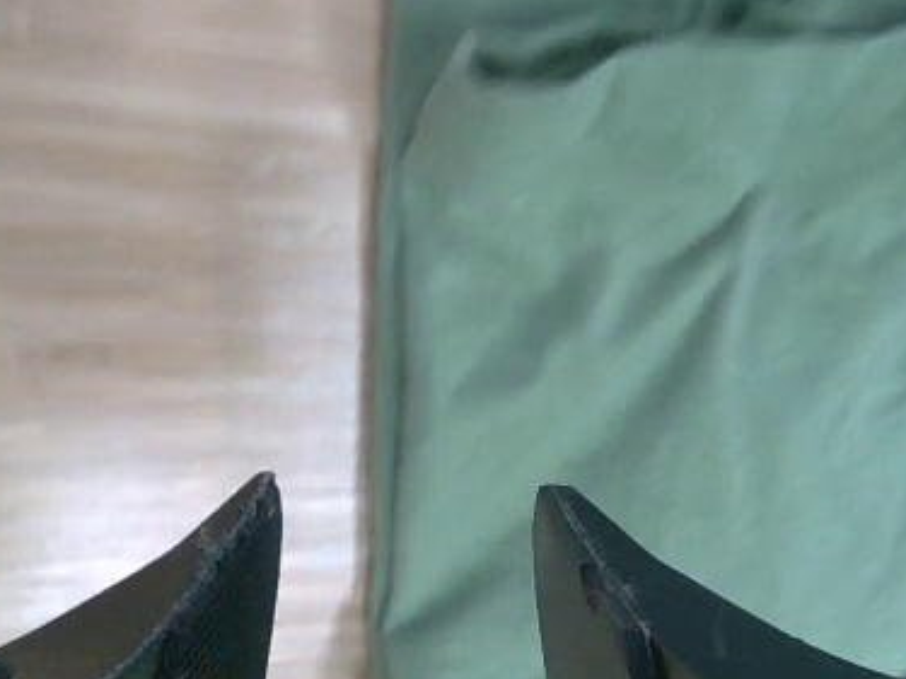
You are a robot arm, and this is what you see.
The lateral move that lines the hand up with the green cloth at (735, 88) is 7.8 cm to the right.
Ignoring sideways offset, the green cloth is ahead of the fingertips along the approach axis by 12.0 cm.
